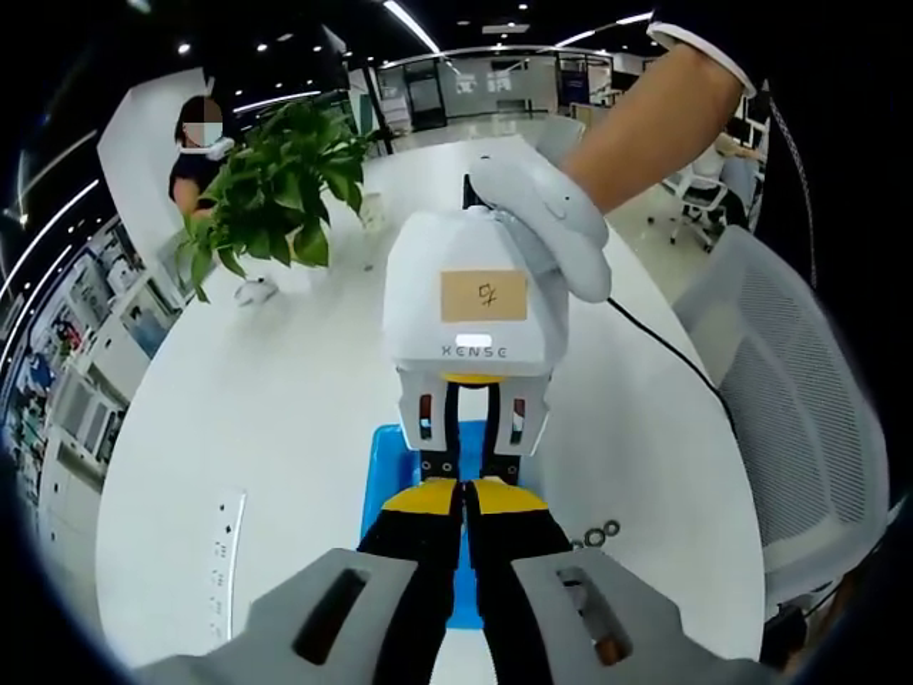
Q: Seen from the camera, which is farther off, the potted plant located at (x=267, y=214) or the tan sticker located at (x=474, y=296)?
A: the potted plant
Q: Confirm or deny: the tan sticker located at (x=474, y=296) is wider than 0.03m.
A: no
